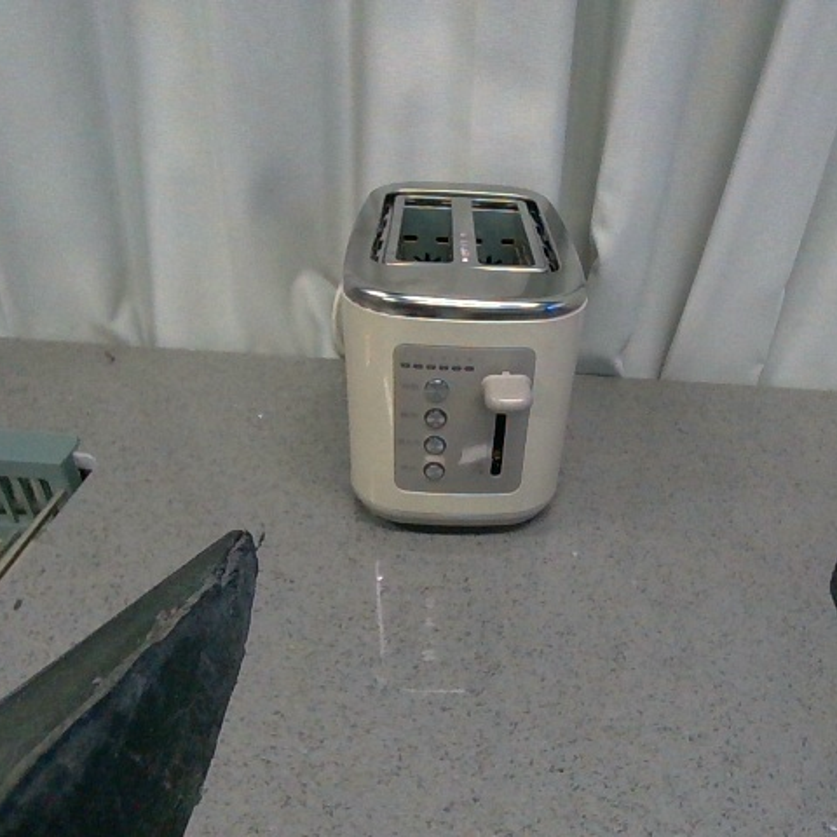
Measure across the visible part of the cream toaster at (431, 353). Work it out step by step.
True span ~ 14.2 cm
Edge pixels: (346, 353), (576, 353)
Apparent span = 576 - 346 = 230 px
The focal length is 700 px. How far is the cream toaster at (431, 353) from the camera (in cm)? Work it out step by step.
Depth = focal length * true span / apparent span = 700 * 14.2 / 230 = 43.2 cm
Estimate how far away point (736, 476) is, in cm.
58.3
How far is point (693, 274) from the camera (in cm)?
66.0
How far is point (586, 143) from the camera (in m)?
0.607
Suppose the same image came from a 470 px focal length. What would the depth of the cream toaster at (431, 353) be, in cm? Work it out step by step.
Depth = focal length * true span / apparent span = 470 * 14.2 / 230 = 29.0 cm
